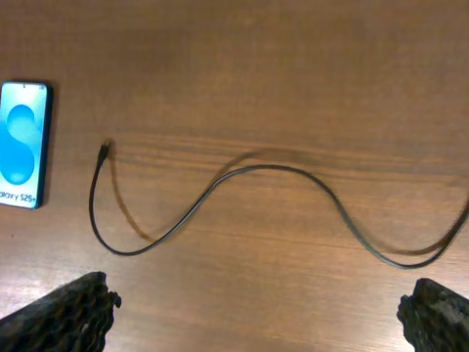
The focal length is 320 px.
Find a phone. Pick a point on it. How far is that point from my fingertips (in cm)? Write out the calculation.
Where the fingertips would meet: pixel (261, 291), depth: about 9.5 cm
Phone: pixel (22, 135), depth: about 40.1 cm
Ahead = object depth - fingertip depth = 40.1 - 9.5 = 30.6 cm
Right of the fingertips: about -30.5 cm
Down from the fingertips: about -8.5 cm
Distance = sqrt(ahead^2 + right^2 + down^2) = sqrt(30.6^2 + (-30.5)^2 + (-8.5)^2) = 44.0 cm
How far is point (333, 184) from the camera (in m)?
0.334
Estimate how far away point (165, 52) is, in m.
0.375
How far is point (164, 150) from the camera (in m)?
0.372
